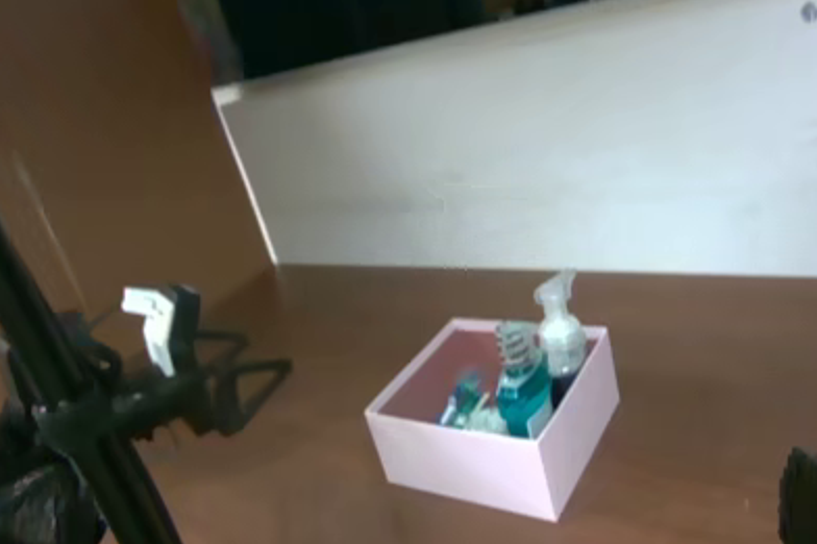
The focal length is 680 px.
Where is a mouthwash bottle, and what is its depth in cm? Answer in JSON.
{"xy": [524, 382], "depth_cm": 58.7}
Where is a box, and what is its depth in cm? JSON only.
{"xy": [501, 472], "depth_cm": 60.9}
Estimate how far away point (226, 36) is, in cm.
140.6
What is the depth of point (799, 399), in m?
0.668
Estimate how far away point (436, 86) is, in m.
1.074
